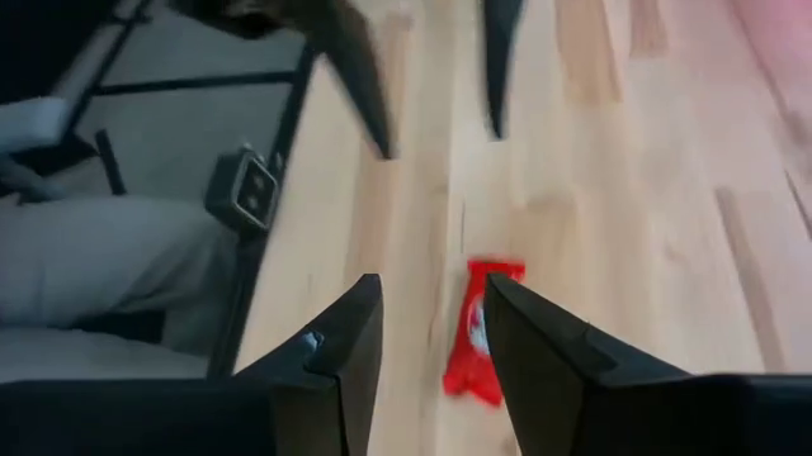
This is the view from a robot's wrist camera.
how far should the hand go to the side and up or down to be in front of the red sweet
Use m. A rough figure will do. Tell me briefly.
The move is 0.03 m right and 0.11 m down.

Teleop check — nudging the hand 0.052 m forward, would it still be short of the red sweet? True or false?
True.

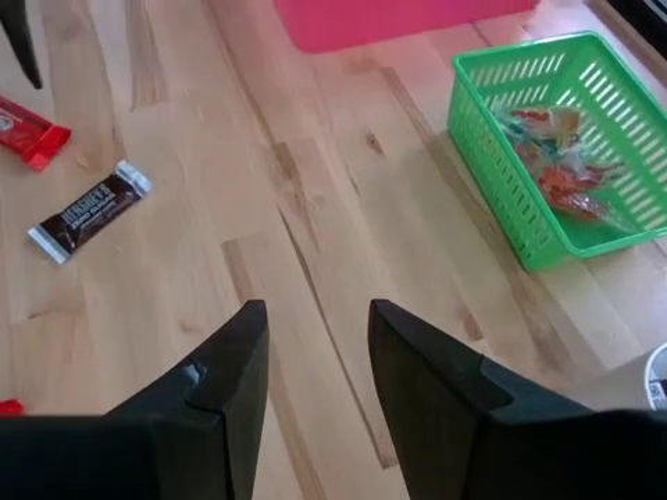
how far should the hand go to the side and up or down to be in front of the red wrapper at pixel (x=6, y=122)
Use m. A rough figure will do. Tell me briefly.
The move is 0.21 m left and 0.03 m up.

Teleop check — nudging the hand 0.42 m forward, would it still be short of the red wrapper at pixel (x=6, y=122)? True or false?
False.

